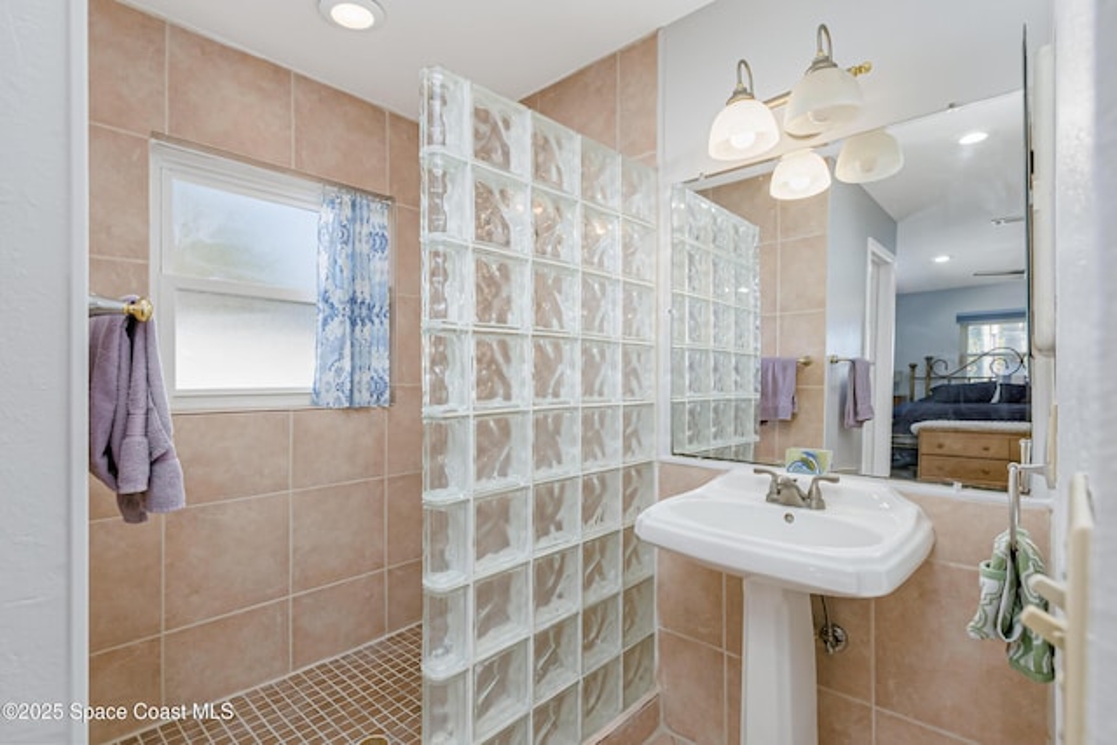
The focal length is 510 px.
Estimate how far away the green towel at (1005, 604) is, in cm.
81.3
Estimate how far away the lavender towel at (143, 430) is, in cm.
93.4
